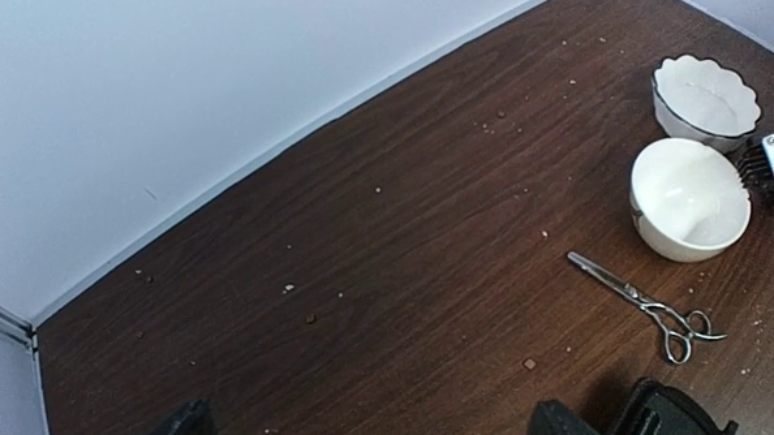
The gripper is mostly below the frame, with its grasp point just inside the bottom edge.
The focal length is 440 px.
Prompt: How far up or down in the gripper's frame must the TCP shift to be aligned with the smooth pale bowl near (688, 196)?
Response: 5.1 centimeters down

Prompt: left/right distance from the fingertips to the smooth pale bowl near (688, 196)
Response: 30.5 centimeters to the right

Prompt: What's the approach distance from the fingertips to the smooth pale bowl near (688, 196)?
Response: 25.8 centimeters

